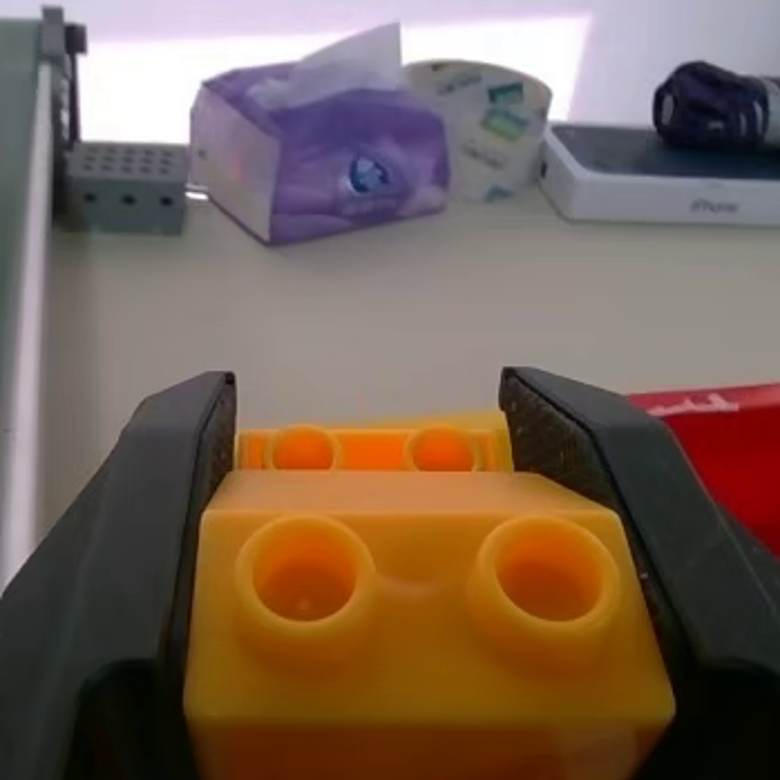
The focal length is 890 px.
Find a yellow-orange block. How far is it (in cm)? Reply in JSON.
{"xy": [423, 644], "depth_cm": 6.2}
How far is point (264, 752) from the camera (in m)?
0.062
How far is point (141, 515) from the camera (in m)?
0.072
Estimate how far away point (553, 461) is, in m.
0.086
